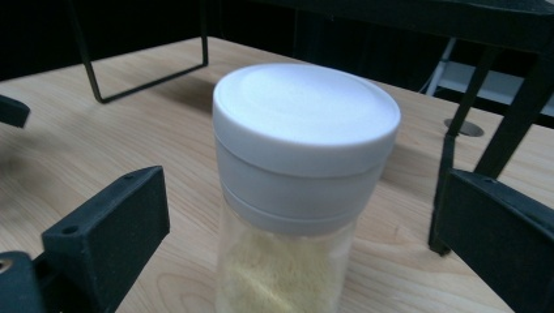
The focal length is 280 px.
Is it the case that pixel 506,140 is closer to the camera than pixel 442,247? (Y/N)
Y

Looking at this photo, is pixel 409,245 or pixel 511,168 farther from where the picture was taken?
pixel 511,168

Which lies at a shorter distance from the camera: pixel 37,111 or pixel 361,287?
pixel 361,287

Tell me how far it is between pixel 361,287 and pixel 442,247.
2.0 in

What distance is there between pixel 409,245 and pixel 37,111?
12.2 in

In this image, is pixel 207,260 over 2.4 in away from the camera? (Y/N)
Y

